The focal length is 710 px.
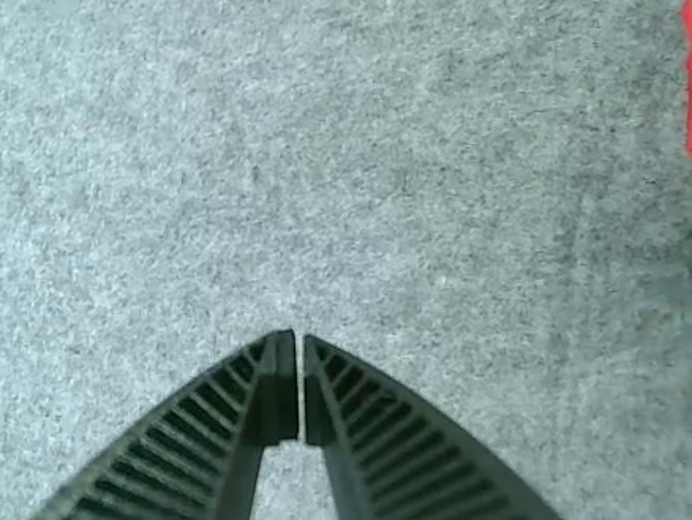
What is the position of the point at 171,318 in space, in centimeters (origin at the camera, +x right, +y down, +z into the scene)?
(-7.7, 2.6, 31.3)

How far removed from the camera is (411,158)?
0.282m

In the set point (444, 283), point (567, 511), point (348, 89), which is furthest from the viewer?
point (348, 89)

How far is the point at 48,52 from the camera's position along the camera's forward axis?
1.231 ft

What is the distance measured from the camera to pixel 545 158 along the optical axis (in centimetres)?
26.1

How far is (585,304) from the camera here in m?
0.247

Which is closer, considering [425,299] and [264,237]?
[425,299]

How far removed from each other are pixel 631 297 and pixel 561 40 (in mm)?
99

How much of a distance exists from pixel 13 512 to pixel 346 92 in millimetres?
239

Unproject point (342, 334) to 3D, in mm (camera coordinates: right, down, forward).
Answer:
(-2, 29, 280)

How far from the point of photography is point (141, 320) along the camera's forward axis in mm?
319

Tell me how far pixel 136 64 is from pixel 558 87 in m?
0.204

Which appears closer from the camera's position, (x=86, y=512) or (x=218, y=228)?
(x=86, y=512)

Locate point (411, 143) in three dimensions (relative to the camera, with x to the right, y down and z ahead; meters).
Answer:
(0.026, -0.047, 0.283)

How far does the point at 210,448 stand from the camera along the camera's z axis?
10.4 cm

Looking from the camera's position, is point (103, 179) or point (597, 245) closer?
point (597, 245)

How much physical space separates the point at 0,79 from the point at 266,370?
1.105 ft

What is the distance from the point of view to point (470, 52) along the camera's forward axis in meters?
0.280

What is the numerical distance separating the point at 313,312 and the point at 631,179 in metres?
0.128

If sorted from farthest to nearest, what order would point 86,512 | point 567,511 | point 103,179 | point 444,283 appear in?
point 103,179, point 444,283, point 567,511, point 86,512

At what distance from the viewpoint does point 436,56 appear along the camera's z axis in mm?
286

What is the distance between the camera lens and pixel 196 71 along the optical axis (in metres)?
0.334

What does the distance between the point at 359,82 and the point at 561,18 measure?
8.3 cm
